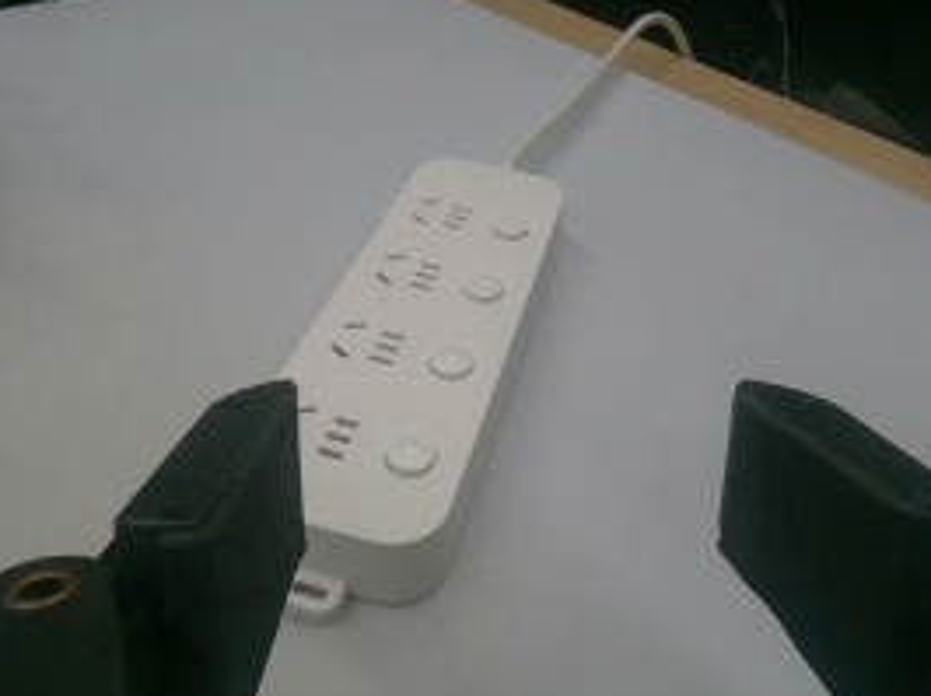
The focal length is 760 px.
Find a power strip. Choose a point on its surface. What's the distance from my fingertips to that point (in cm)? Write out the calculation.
Where the fingertips would meet: at (489, 428), depth ≈ 11.2 cm
Power strip: at (400, 358), depth ≈ 25.2 cm
Ahead = object depth - fingertip depth = 25.2 - 11.2 = 14.0 cm
Right of the fingertips ≈ -1.8 cm
Down from the fingertips ≈ -1.5 cm
Straight-line distance = √(ahead² + right² + down²) = √(14.0² + (-1.8)² + (-1.5)²) = 14.2 cm
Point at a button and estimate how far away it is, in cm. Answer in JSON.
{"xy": [411, 449], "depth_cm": 22.3}
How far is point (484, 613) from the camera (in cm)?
22.2
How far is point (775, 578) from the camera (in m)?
0.089
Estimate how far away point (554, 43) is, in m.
0.535
